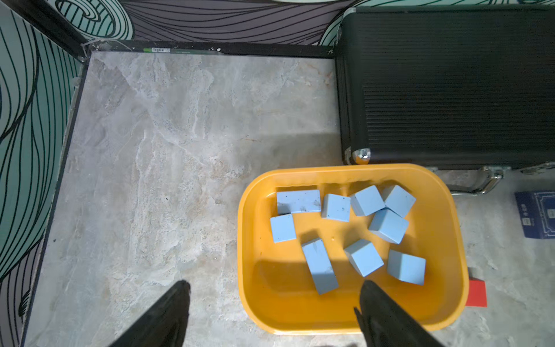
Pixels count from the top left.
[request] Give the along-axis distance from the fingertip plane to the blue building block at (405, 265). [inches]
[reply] 4.2 in
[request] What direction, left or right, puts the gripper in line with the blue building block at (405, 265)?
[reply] Right
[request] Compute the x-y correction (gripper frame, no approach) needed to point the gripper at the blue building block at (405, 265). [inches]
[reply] 6.4 in right and 4.4 in down
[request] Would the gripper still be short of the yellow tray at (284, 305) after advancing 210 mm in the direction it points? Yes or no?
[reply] No
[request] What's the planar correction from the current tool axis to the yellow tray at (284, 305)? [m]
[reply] 0.013 m right and 0.157 m down
